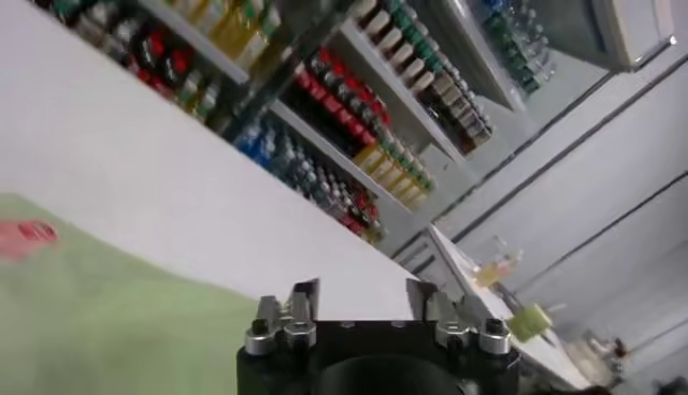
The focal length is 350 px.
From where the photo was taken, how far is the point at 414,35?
1176 mm

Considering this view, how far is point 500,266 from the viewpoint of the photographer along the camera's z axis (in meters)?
1.403

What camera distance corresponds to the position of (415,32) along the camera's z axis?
3.855ft
